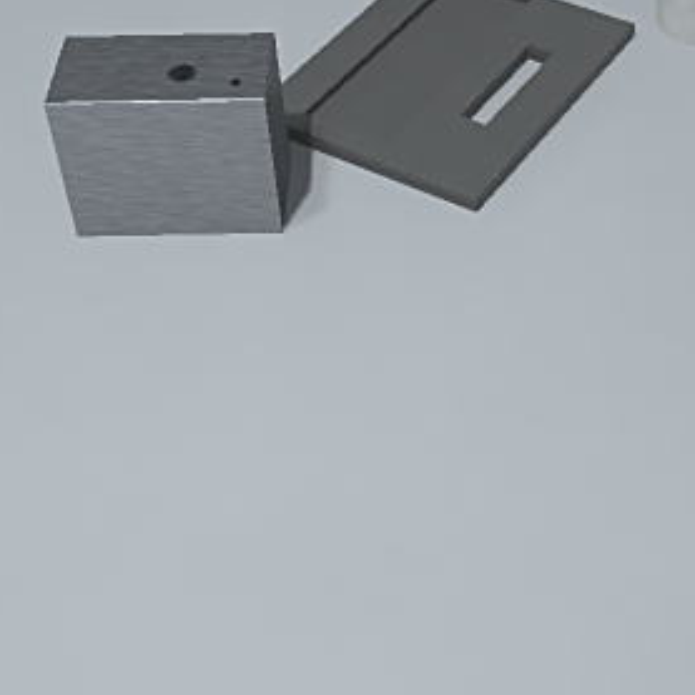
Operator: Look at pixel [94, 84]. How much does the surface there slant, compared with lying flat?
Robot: 0°
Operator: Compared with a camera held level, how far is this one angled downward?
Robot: 46°
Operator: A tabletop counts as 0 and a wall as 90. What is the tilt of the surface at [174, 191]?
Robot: 90°
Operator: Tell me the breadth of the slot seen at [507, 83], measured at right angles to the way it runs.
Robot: 0.5 inches
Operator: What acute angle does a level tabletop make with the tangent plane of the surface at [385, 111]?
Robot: 0°
